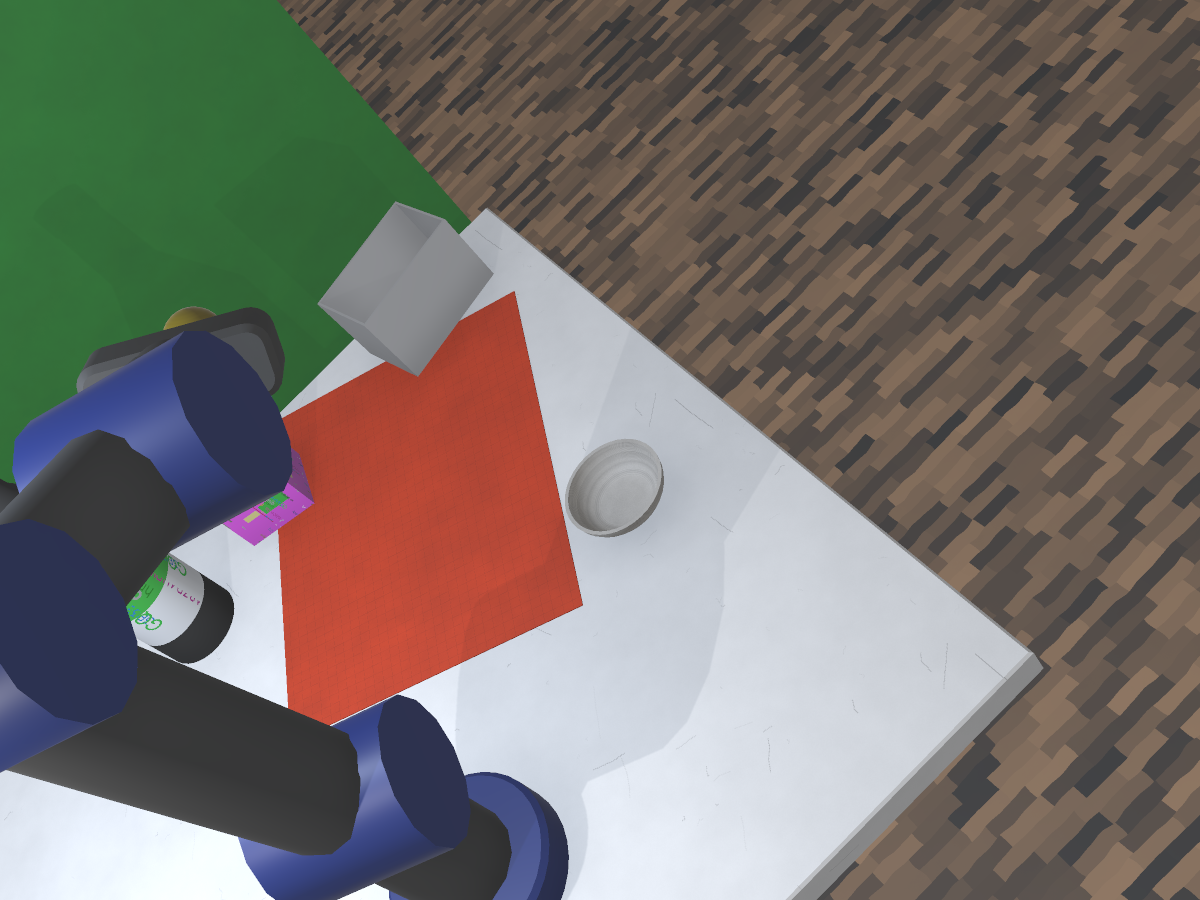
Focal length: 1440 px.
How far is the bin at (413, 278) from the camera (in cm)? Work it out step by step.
Physical size ≈ 13.4 cm
Edge pixels: (363, 345), (452, 228)
Size in the image = √((452 - 363)² + (345 - 228)²) = 147 px
Depth = focal length × physical size / size in the image = 1440 × 13.4 / 147 = 131.3 cm
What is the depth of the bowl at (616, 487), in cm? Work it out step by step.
Physical size ≈ 8.4 cm
Edge pixels: (577, 527), (653, 450)
Size in the image = √((653 - 577)² + (527 - 450)²) = 108 px
Depth = focal length × physical size / size in the image = 1440 × 8.4 / 108 = 112.0 cm
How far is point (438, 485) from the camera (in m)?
1.243
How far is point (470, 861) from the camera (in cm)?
93.9
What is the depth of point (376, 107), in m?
2.744
